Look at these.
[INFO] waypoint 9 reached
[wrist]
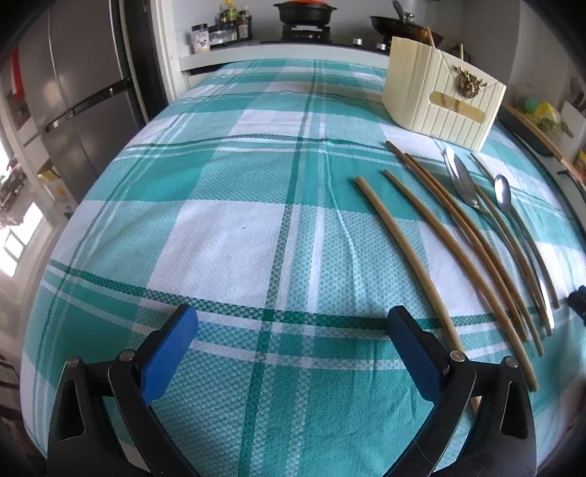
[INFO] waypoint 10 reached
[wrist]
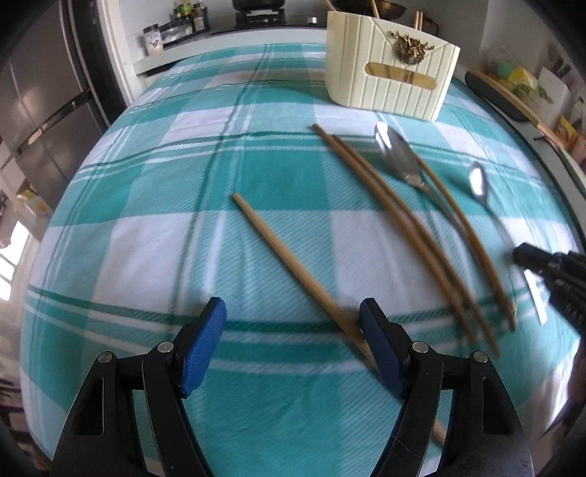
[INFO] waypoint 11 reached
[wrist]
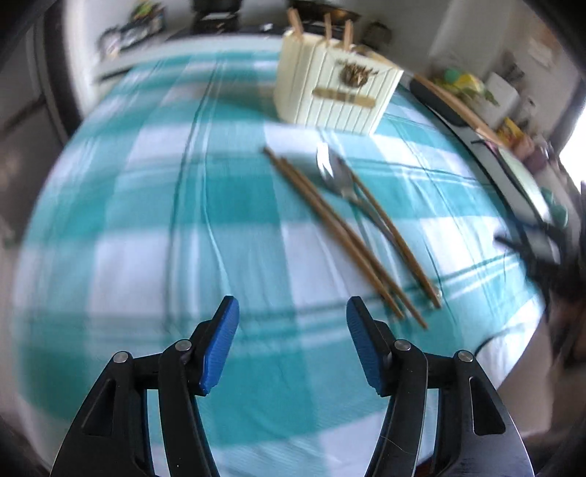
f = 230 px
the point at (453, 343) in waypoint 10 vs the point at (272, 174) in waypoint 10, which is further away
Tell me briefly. The point at (272, 174) in waypoint 10 is farther.
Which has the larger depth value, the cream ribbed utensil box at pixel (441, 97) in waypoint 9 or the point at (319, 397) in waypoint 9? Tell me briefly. The cream ribbed utensil box at pixel (441, 97) in waypoint 9, I'd say.
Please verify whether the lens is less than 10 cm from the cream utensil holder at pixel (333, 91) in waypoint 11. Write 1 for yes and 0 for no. 0
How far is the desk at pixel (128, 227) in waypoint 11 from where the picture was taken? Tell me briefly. Depth: 17.2 cm.
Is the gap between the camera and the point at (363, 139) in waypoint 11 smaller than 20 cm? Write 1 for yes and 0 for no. 0
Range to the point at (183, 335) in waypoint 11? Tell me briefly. It's about 14.1 cm away.
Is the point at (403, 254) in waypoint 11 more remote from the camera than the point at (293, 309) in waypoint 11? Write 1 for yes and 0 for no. 1
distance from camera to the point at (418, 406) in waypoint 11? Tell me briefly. The depth is 4.3 cm.
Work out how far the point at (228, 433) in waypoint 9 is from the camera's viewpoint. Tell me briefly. 7.5 cm.
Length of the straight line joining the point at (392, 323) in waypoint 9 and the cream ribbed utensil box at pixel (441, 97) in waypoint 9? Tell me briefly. Around 28.0 cm.
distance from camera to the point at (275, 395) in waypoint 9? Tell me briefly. Around 8.8 cm.
